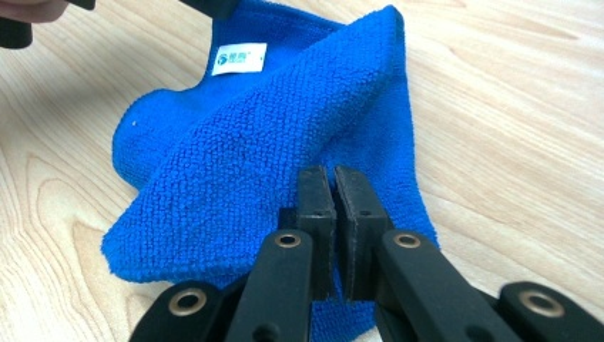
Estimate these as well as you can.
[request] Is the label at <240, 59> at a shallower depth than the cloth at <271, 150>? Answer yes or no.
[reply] No
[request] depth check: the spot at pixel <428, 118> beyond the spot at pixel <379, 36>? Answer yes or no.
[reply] Yes
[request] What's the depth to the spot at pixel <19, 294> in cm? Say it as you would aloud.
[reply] Fourteen centimetres
